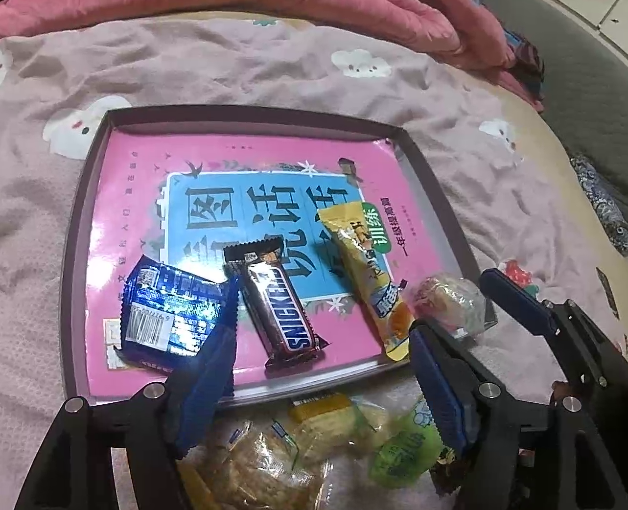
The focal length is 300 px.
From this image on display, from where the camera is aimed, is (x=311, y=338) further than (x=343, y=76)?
No

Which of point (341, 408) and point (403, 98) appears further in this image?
point (403, 98)

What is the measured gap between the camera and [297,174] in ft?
0.840

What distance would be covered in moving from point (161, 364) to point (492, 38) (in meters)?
1.180

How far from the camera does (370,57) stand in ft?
1.292

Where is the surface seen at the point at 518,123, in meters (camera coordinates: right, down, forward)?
(0.620, -0.403, 0.703)

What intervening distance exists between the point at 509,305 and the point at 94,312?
0.839ft

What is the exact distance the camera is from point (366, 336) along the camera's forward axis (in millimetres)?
205

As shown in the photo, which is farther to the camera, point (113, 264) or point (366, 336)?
point (366, 336)

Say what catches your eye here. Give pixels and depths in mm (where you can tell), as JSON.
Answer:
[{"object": "green packet", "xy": [405, 449], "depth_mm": 153}, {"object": "dark-rimmed tray", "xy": [77, 228], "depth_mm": 151}, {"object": "yellow snack stick", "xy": [371, 277], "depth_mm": 195}, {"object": "yellow pack", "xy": [327, 420], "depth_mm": 141}, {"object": "blue packet", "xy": [170, 316], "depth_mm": 148}, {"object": "clear-wrapped biscuit", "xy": [268, 488]}]

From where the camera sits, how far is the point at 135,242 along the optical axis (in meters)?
0.182

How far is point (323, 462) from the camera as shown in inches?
5.75

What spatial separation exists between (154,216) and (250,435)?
0.521ft

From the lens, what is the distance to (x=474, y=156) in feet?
1.143

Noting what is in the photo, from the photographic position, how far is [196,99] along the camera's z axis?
0.253 meters

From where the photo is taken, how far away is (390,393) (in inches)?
7.59

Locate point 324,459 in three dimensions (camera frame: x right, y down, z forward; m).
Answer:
(0.005, 0.114, 0.140)

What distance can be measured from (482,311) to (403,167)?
0.566 ft
